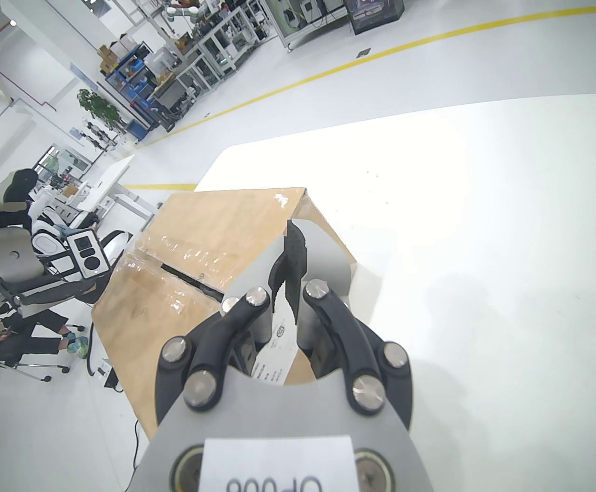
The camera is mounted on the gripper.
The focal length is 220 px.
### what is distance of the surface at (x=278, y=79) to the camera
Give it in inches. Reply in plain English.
The distance between the lens and the surface at (x=278, y=79) is 111.7 inches.

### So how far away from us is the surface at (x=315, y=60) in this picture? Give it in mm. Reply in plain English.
The estimated depth of the surface at (x=315, y=60) from the camera is 2532 millimeters.

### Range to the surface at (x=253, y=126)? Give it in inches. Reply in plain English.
Relative to the camera, the surface at (x=253, y=126) sits at a depth of 97.2 inches.

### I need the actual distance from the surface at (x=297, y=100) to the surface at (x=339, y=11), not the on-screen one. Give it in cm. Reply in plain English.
The Euclidean distance from the surface at (x=297, y=100) to the surface at (x=339, y=11) measures 163.2 centimeters.

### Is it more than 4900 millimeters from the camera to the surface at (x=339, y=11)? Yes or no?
no

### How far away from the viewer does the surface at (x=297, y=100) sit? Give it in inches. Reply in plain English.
Relative to the camera, the surface at (x=297, y=100) sits at a depth of 88.0 inches.

